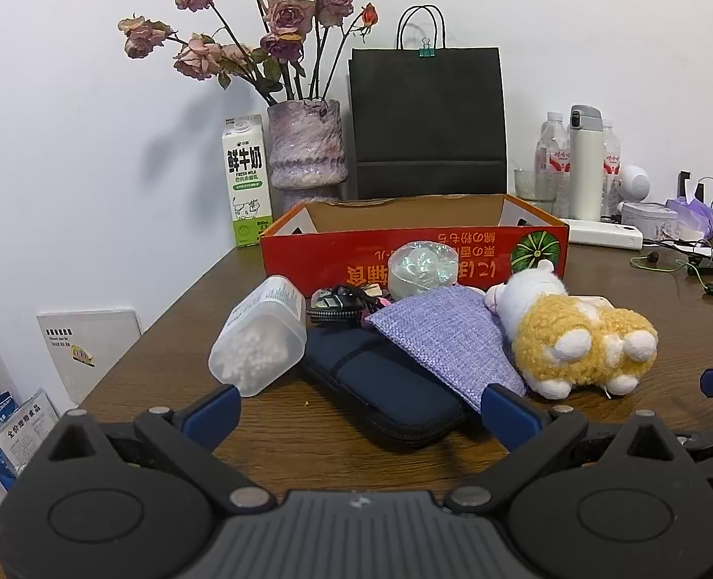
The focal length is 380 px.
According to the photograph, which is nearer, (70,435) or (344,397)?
(70,435)

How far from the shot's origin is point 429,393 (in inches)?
7.49

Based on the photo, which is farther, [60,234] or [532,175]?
[60,234]

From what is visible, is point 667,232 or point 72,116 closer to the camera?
point 667,232

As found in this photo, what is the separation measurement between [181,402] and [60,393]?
1.157 meters

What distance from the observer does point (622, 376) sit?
0.193 metres

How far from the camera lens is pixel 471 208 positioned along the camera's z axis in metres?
0.573

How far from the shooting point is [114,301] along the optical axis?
0.826 metres

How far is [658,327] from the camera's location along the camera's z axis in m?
0.275

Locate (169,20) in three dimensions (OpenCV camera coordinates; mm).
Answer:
(-406, -582, 589)

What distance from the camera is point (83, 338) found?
86.1cm

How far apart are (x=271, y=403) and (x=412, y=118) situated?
509mm

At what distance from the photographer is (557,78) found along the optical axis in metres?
0.615

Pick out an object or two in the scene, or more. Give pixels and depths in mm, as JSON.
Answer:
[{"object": "purple woven pouch", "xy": [441, 338], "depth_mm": 210}, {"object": "milk carton", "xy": [246, 179], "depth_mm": 617}, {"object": "dark blue case", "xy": [380, 385], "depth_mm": 202}, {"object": "black paper bag", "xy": [426, 123], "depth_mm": 573}, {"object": "open red cardboard box", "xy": [323, 254], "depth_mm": 381}]

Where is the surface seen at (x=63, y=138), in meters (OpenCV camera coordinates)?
(-0.730, -0.377, 0.674)

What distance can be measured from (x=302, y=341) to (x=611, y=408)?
212 millimetres

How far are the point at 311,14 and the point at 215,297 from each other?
426 mm

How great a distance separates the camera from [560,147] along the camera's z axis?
625 mm
